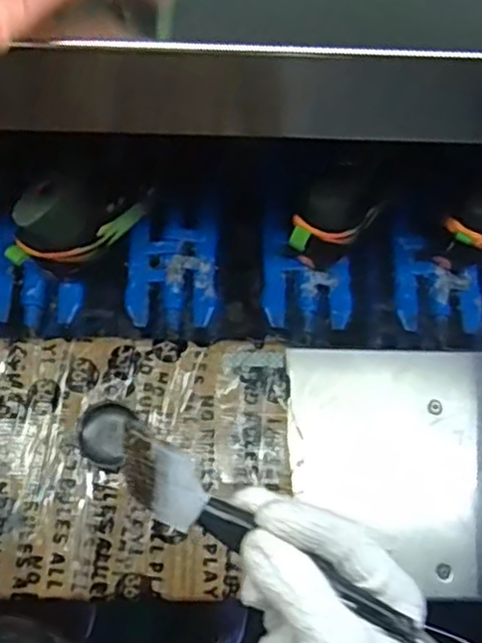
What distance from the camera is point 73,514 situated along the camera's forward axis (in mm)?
641

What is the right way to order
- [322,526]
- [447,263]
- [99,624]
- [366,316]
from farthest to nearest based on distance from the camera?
[99,624], [366,316], [447,263], [322,526]

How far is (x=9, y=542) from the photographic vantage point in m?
0.632

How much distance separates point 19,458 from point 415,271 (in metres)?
0.442

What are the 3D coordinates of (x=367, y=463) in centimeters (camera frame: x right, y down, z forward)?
(12.3, 13.7, 68.2)

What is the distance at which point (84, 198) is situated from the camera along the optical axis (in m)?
0.669

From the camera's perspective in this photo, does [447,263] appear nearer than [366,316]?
Yes

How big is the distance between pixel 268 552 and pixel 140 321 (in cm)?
43.7

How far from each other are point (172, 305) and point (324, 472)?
0.228m

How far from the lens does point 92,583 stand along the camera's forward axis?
2.042 feet

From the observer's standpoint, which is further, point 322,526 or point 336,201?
point 336,201

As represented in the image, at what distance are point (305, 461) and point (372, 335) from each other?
314 mm

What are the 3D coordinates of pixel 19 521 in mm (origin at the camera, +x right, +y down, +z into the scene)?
(-201, 181, 639)

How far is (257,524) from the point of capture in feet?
1.063

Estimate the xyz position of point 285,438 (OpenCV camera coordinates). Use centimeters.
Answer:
(4.2, 11.1, 67.0)

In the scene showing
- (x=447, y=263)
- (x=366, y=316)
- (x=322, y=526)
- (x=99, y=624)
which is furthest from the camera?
(x=99, y=624)

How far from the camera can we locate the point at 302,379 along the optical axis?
691 mm

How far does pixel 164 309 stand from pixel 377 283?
13.62 inches

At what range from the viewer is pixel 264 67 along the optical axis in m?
0.790

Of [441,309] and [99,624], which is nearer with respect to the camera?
[441,309]

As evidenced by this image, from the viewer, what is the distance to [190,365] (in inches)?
26.97

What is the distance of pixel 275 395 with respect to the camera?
0.681m

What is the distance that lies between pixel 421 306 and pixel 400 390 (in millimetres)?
104
